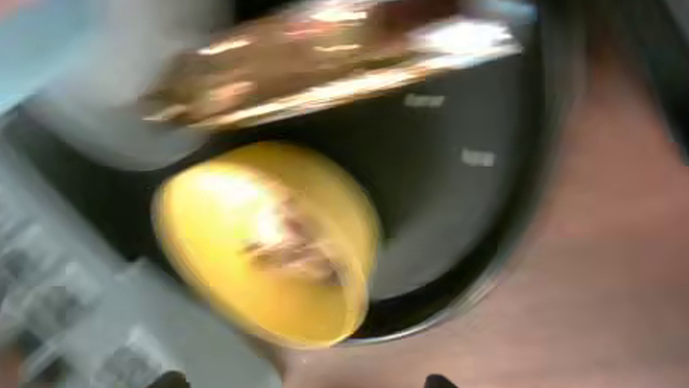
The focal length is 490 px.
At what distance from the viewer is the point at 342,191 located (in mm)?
232

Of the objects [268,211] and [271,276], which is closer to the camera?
[268,211]

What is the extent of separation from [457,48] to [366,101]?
52mm

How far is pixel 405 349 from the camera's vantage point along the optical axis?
32.0 centimetres

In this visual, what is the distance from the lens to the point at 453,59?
0.589ft

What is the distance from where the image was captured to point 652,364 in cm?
23.7

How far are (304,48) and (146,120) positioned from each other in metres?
0.15

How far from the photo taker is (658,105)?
0.17m

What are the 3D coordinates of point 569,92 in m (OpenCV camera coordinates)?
(0.079, -0.036, 0.181)

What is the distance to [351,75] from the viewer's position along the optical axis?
0.19 m

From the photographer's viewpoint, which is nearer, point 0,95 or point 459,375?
point 0,95

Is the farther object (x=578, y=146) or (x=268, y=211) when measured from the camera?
(x=268, y=211)

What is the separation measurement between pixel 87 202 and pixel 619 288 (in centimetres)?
36.1

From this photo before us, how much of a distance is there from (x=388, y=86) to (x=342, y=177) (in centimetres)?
6.2

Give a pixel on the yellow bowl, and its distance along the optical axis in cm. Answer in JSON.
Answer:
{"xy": [268, 243], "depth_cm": 28.2}

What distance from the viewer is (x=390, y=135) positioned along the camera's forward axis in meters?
0.22

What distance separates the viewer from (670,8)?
15.5 cm

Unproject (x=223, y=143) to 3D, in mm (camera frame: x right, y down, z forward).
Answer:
(-67, -28, 267)

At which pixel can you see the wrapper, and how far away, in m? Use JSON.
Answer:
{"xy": [321, 48], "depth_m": 0.183}
